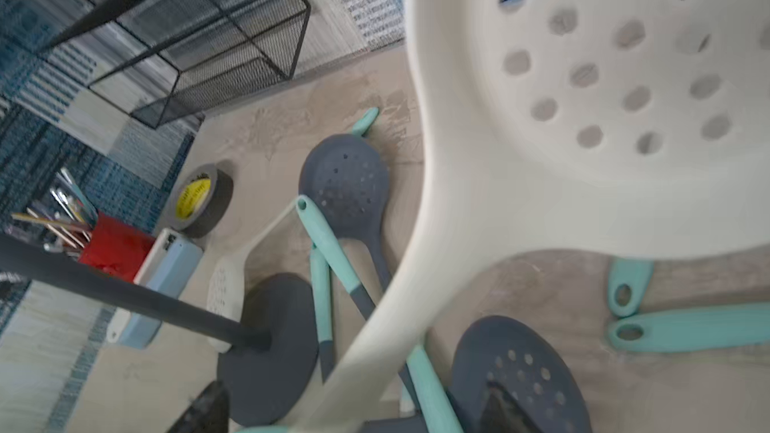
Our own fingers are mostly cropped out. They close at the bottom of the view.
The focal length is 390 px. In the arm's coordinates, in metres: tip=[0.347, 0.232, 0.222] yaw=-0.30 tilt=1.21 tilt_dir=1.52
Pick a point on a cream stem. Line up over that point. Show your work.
Cream stem: at (382, 344)
Going straight down, the gripper lands at: (357, 410)
Gap right in the picture: about 0.017 m
Gap up in the picture: about 0.008 m
Picture right, in the arm's axes = (cos(yaw), sin(yaw)) = (cos(-0.30), sin(-0.30)) = (0.955, -0.296)
Picture up, in the arm's axes = (-sin(yaw), cos(yaw)) = (0.296, 0.955)
Move = gap right * picture right + gap up * picture up = 0.017 * (0.955, -0.296) + 0.008 * (0.296, 0.955) = (0.019, 0.003) m
New position = tip + move = (0.347, 0.232) + (0.019, 0.003) = (0.366, 0.235) m
Length of the move = sqrt(0.019^2 + 0.003^2) = 0.019 m
Already lined up (within 0.02 m)? 0.019 < 0.02, so yes
